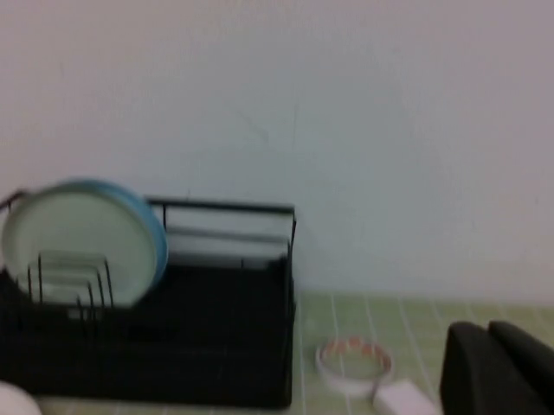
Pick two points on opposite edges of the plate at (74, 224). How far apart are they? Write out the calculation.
Actual span ≈ 15.2 cm
Edge pixels: (80, 182), (80, 301)
Span in the image = 301 − 182 = 119 px
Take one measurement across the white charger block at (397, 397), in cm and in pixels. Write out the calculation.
Actual span ≈ 5.3 cm
Edge pixels: (375, 397), (427, 397)
Span in the image = 427 − 375 = 52 px
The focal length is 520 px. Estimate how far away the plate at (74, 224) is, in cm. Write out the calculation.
Distance from the camera = focal length × actual span ÷ span in the image = 520 × 15.2 ÷ 119 = 66.4 cm
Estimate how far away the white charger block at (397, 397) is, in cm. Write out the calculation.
Distance from the camera = focal length × actual span ÷ span in the image = 520 × 5.3 ÷ 52 = 53.0 cm
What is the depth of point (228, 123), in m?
0.693
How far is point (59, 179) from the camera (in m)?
0.738
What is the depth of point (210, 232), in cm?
76.7
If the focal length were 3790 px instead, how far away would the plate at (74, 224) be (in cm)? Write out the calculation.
Distance from the camera = focal length × actual span ÷ span in the image = 3790 × 15.2 ÷ 119 = 484.1 cm
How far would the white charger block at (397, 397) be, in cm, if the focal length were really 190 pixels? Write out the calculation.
Distance from the camera = focal length × actual span ÷ span in the image = 190 × 5.3 ÷ 52 = 19.4 cm
